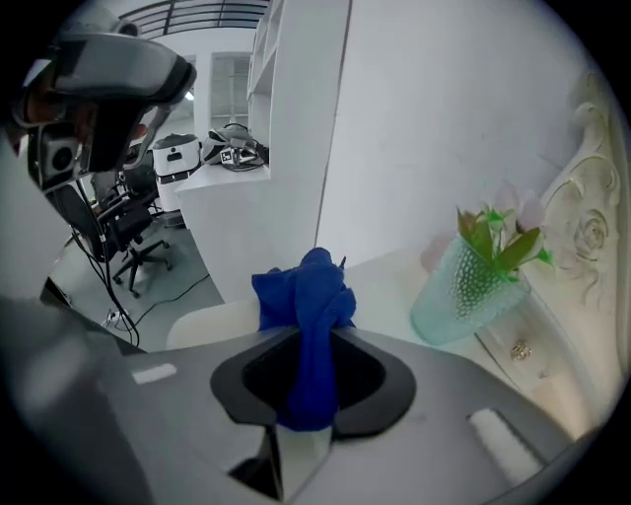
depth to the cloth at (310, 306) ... 106 millimetres
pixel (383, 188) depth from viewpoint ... 394 millimetres
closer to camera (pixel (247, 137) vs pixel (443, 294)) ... pixel (443, 294)
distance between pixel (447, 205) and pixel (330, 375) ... 367 millimetres
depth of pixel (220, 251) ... 608 millimetres
